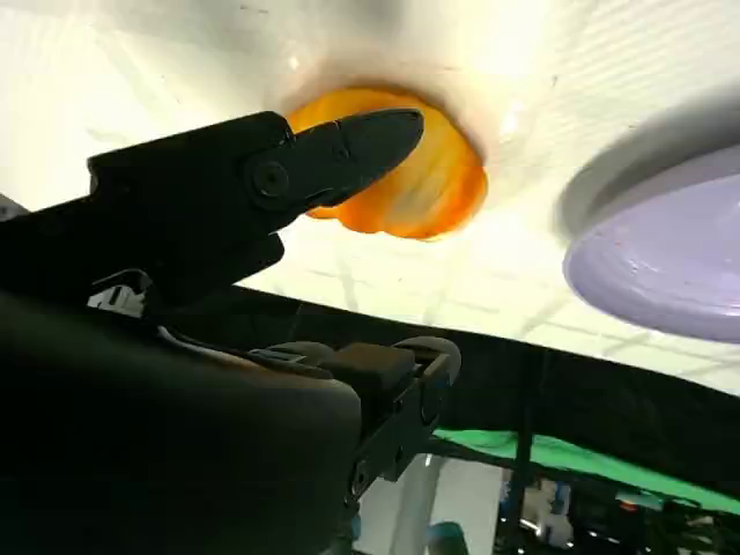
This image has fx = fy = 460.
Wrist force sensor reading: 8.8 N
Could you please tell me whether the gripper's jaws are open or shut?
The gripper's jaws are open, with a wide gap between them.
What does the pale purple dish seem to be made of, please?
It seems to be made of smooth, slightly glossy plastic.
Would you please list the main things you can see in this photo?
I can see a black gripper, an orange and yellow bread-like item, a pale purple dish, a white surface and a strip of green in the background.
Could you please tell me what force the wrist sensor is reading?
8.8 N
Is the plate @ 659,256 farther from the camera than point 117,43, or is it the other way around?
the plate @ 659,256
